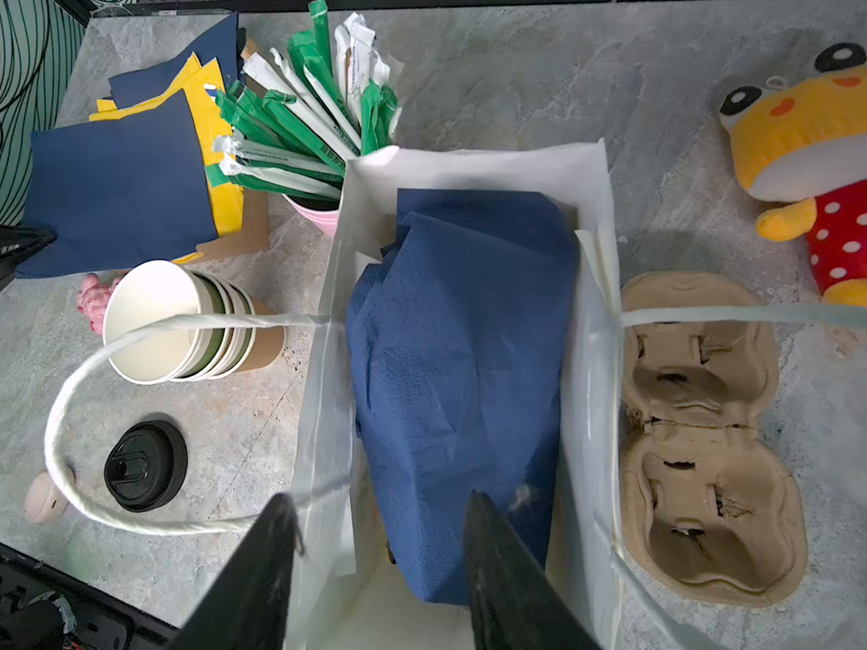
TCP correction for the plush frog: 356 mm to the right; 14 mm up
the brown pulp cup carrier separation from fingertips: 325 mm
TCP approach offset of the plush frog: 249 mm
